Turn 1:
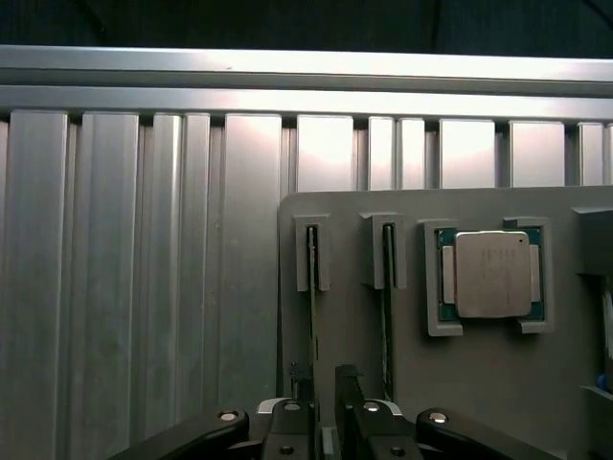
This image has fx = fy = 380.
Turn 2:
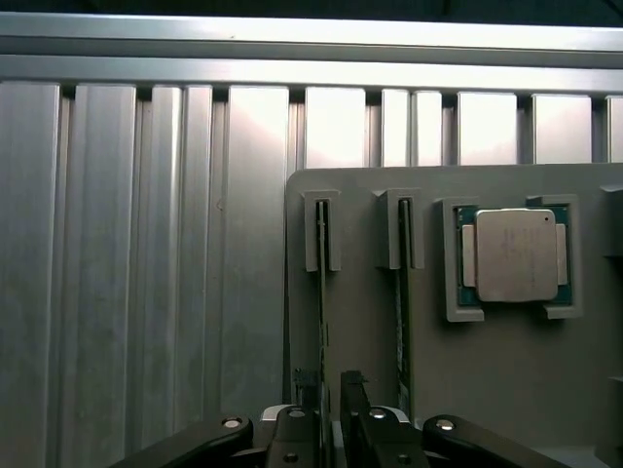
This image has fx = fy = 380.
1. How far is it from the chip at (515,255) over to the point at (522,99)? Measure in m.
0.089 m
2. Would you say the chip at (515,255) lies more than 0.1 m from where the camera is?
yep
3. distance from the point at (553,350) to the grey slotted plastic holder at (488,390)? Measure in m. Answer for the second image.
0.038 m
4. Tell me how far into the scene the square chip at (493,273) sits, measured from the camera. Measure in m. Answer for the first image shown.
0.186 m
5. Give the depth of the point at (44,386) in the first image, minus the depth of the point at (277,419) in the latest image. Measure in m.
0.096 m
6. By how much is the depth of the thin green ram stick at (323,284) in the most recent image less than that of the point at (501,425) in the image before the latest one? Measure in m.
0.033 m
